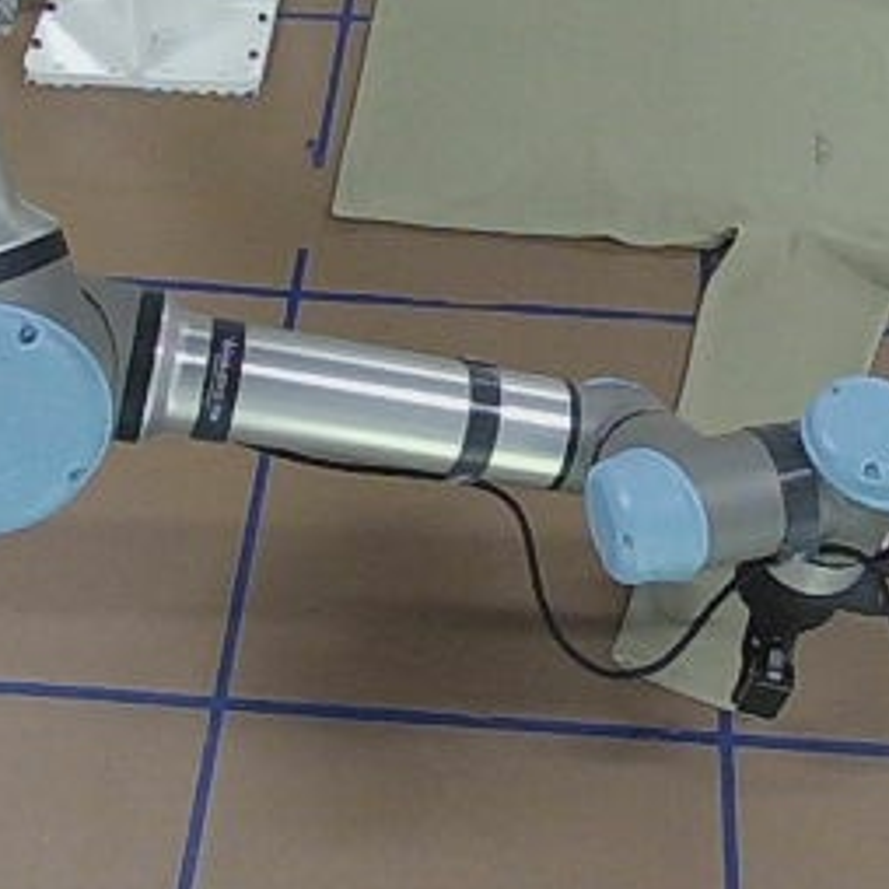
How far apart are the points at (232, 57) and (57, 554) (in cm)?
59.3
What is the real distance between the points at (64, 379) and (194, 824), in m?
0.510
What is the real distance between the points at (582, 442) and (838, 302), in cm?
51.4
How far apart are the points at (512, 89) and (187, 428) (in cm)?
74.7
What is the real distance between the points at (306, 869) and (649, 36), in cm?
94.9
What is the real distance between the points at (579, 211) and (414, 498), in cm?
37.1
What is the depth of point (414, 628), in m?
1.059
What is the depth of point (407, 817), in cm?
97.3
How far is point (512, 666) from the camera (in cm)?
103.7
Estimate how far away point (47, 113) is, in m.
1.395
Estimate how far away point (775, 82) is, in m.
1.411
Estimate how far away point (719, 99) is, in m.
1.395
